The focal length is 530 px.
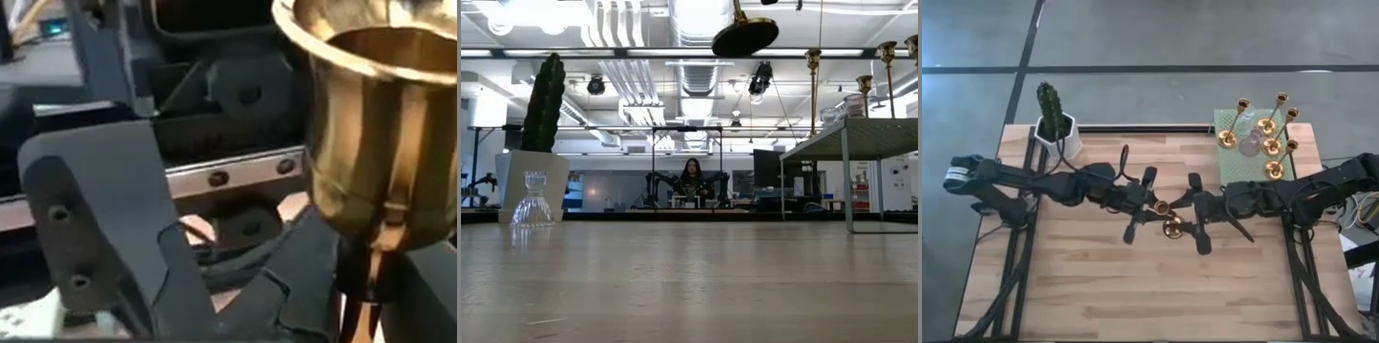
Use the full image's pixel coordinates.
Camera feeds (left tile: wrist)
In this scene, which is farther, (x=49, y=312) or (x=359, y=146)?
(x=49, y=312)

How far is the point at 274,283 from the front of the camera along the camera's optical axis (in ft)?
0.236

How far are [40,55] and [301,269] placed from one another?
1.040m

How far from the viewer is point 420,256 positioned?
0.256 feet

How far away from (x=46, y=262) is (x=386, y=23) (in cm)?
10.5

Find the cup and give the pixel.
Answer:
[359, 293]

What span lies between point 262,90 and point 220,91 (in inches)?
0.48

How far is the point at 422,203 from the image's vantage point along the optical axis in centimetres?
7.0

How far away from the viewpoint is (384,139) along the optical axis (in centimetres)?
6.4

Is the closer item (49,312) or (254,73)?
(254,73)

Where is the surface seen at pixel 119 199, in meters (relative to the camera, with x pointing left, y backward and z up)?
(0.023, -0.118, -0.006)

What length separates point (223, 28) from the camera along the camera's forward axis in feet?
0.423

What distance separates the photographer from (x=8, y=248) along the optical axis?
0.141 meters

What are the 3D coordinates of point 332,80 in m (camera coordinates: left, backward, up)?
(-0.013, -0.064, 0.011)

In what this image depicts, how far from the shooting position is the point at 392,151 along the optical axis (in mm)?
65

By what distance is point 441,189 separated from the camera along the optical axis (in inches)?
2.70

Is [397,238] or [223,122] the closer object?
[397,238]
